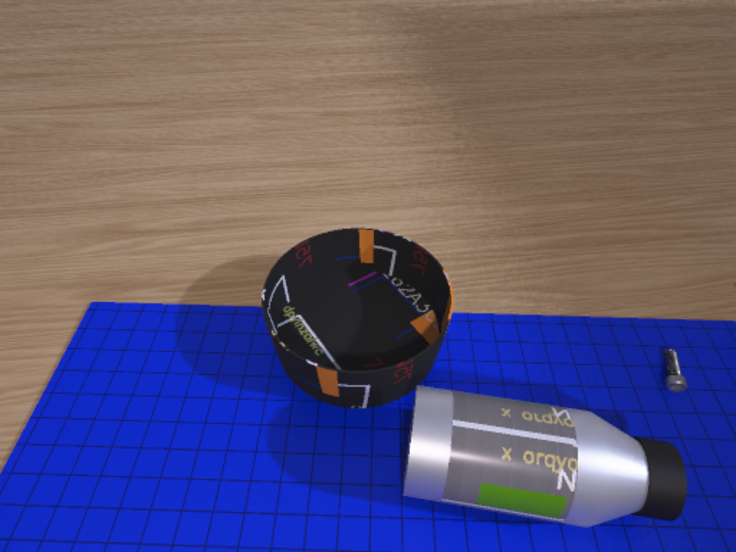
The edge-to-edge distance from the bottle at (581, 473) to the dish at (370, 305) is 8 mm.
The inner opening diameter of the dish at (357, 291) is 92 mm.
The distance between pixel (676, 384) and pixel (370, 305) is 160 mm.
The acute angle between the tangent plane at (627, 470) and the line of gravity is 58°.
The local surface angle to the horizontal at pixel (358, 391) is 85°.
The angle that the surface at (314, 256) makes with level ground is 86°.
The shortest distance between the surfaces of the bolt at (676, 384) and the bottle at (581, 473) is 50 mm.
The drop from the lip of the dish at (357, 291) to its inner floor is 31 mm.
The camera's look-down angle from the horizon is 47°.
